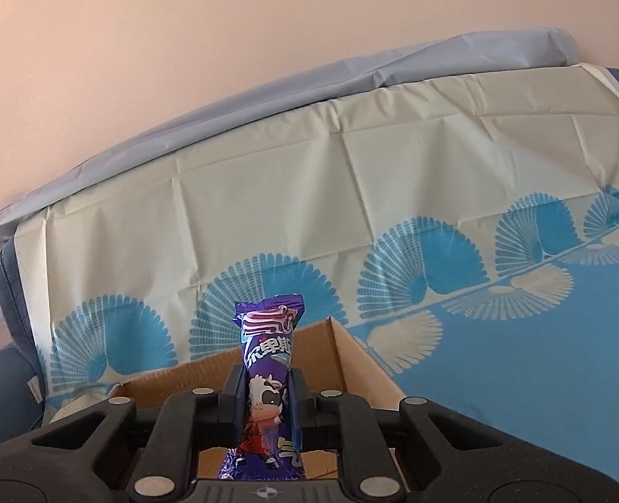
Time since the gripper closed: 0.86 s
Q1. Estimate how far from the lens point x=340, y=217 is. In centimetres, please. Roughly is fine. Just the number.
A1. 69

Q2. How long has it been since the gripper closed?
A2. 0.86 s

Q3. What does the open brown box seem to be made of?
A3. cardboard

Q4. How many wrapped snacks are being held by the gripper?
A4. There is one wrapped snack.

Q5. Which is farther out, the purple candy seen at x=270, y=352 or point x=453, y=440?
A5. purple candy seen at x=270, y=352

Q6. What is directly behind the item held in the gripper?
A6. an open box

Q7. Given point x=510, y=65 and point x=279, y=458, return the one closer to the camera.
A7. point x=279, y=458

